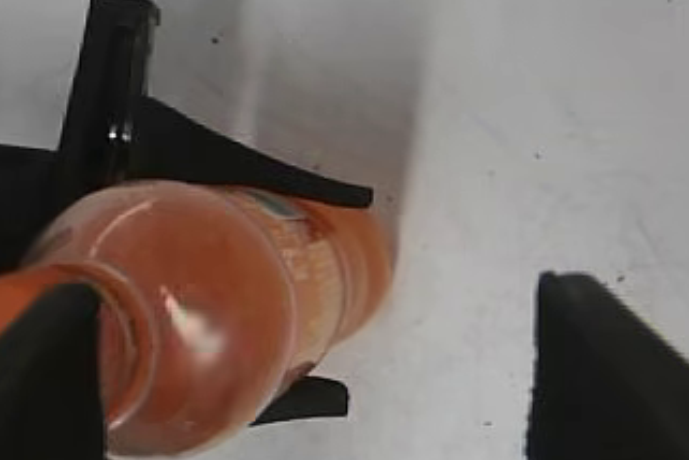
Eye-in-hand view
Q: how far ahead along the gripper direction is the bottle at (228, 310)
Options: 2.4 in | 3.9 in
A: 2.4 in
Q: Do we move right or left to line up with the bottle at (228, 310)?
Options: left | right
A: left
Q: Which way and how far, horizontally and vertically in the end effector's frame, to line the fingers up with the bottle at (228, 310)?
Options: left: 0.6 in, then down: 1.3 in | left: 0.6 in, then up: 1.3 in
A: left: 0.6 in, then down: 1.3 in
